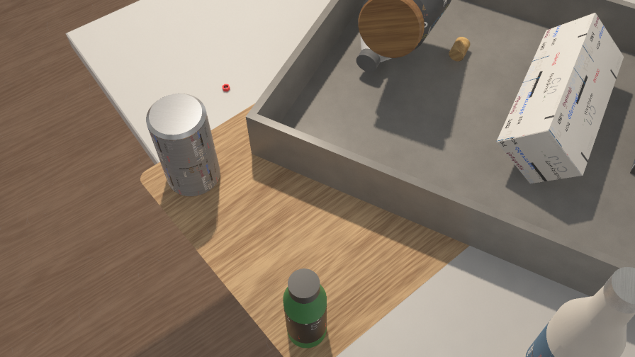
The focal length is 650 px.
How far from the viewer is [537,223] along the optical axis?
769 millimetres

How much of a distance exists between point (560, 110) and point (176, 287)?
1216 millimetres

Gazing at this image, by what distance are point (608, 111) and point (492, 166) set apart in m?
0.187

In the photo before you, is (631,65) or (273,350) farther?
(273,350)

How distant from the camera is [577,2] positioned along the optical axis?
2.947ft

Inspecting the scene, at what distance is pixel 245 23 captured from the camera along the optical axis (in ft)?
3.170

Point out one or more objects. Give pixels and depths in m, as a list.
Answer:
- cylinder [459,49]: 0.898 m
- box [562,101]: 0.741 m
- can [184,144]: 0.708 m
- bottle [305,309]: 0.615 m

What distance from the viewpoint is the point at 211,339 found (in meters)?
1.625

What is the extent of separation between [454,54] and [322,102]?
0.198 metres

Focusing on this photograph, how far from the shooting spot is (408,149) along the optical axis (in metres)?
0.830

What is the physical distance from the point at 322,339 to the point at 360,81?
1.212 ft

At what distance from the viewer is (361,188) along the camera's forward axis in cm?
77.3

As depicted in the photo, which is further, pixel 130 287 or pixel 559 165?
pixel 130 287

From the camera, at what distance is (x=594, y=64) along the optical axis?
0.799 m

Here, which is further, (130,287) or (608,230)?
(130,287)

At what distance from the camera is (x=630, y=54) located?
3.012 feet

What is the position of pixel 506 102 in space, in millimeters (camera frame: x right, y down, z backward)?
(252, -102, -872)

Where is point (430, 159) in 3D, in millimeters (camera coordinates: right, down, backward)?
(142, -25, -822)
